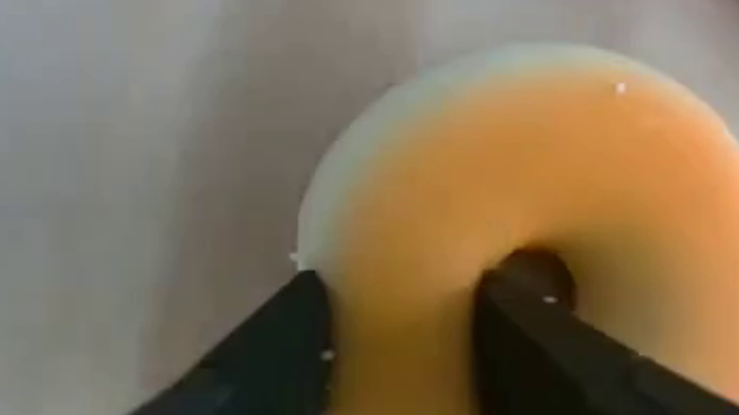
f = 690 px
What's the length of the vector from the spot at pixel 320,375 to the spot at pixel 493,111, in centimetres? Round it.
4 centimetres

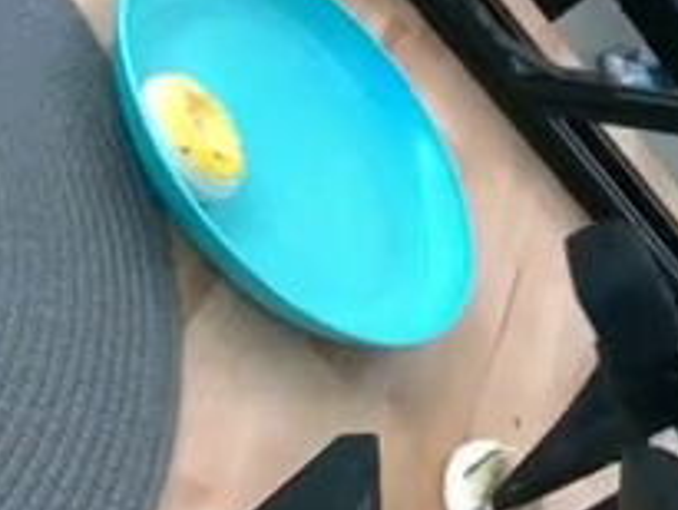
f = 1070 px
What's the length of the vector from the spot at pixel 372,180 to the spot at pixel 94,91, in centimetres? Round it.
15 centimetres

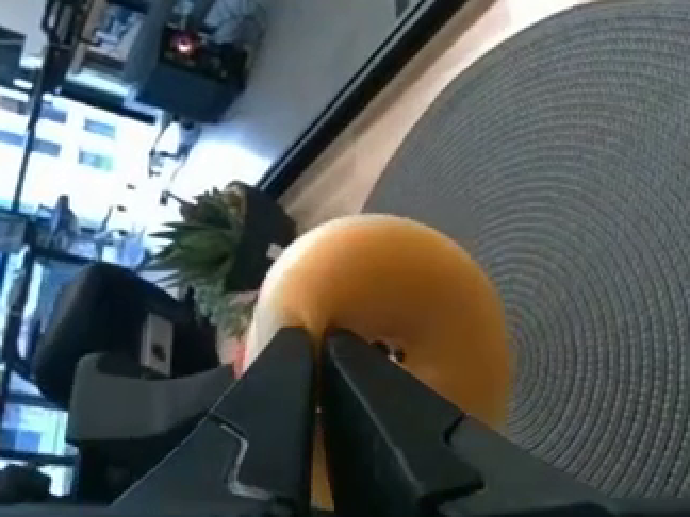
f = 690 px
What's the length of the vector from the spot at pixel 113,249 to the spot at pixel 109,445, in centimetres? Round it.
459 centimetres

